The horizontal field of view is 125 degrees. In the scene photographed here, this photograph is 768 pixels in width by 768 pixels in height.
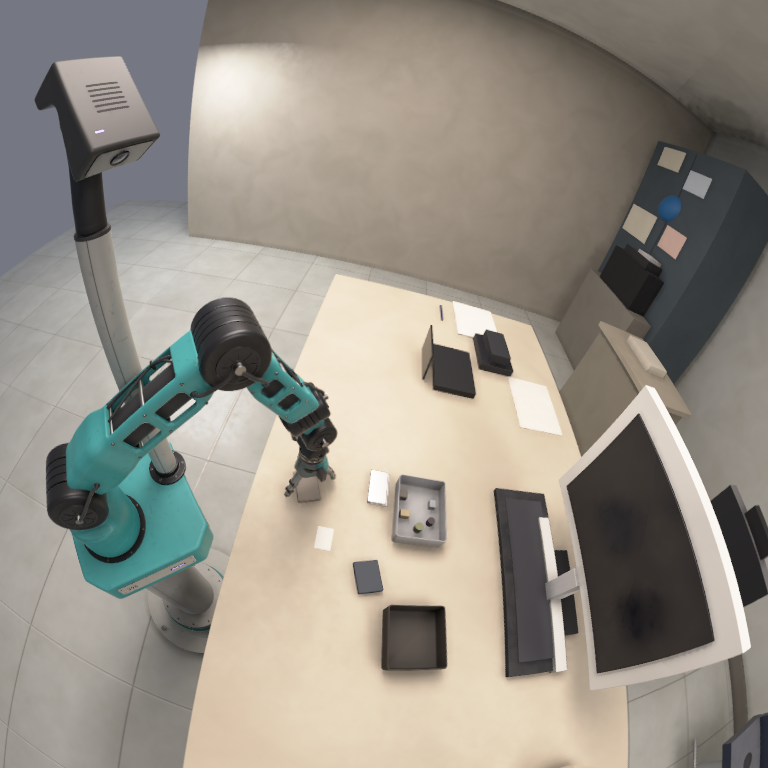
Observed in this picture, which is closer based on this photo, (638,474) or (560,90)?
(638,474)

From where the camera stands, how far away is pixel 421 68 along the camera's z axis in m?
2.16

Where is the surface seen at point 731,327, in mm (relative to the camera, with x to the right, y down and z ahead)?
(3058, -497, 1977)

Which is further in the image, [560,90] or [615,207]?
[615,207]

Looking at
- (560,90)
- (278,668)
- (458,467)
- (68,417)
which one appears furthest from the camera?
(560,90)

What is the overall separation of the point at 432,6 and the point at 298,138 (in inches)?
70.57

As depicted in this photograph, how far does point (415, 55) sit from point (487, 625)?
3688 mm

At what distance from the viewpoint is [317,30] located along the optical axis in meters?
1.92

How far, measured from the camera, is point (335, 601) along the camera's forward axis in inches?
26.69

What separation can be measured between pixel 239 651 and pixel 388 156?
3.49m

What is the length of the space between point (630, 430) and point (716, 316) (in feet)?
9.22

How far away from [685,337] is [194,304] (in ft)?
13.68

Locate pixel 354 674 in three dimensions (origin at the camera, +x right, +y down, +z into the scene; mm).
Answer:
(-62, 614, 562)

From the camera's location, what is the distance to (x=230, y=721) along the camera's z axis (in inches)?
16.50

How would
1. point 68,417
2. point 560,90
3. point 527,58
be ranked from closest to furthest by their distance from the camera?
point 68,417 < point 527,58 < point 560,90

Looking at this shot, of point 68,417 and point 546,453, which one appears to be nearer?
point 546,453

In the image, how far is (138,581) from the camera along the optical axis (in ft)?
1.61

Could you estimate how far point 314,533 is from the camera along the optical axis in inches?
31.01

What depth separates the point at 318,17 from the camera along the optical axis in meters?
1.82

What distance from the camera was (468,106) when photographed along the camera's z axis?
93.24 inches

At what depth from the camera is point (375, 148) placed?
8.954 ft

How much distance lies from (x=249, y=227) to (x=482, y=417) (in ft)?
10.86

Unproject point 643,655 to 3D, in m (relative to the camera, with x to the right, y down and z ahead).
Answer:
(0.481, 0.503, 0.381)
